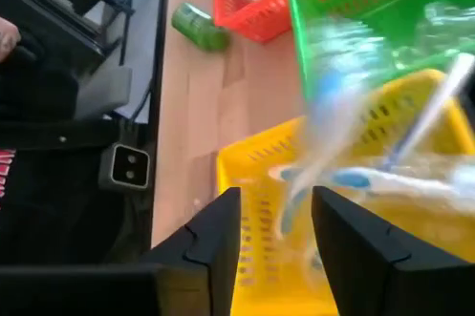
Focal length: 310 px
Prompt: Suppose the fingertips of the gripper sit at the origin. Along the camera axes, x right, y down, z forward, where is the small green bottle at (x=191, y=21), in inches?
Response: (-3.3, -6.5, 10.2)

